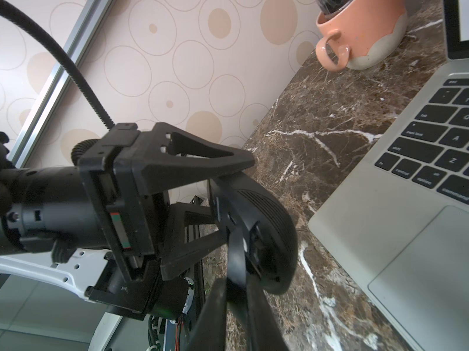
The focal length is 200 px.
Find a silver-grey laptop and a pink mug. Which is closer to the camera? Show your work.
Silver-grey laptop: at (416, 224), depth: about 15.4 cm
Pink mug: at (363, 33), depth: about 25.5 cm
Compare the depths: 15.4 < 25.5
Closer to the camera: silver-grey laptop
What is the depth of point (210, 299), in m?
0.076
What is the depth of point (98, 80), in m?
0.465
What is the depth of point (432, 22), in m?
0.247
